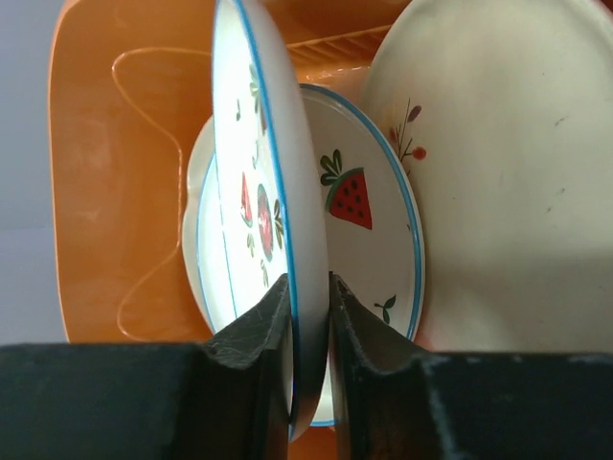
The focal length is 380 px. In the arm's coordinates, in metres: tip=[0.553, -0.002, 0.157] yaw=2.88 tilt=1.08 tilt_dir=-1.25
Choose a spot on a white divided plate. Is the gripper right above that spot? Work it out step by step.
White divided plate: pixel (374, 227)
Where the gripper would land: (388, 268)
Gap right in the image ≈ -0.009 m
Gap up in the image ≈ 0.020 m
Image right, in the arm's axes = (cos(yaw), sin(yaw)) = (cos(2.88), sin(2.88)) = (-0.966, 0.259)
Image up, in the arm's axes = (-sin(yaw), cos(yaw)) = (-0.259, -0.966)
Move = gap right · image right + gap up · image up = -0.009 · (-0.966, 0.259) + 0.020 · (-0.259, -0.966) = (0.004, -0.022) m
Goal = tip + move = (0.553, -0.002) + (0.004, -0.022) = (0.557, -0.024) m
Distance to move = √(0.004² + (-0.022)²) = 0.022 m
Lined up (within 0.02 m)? 0.022 ≥ 0.02, so no
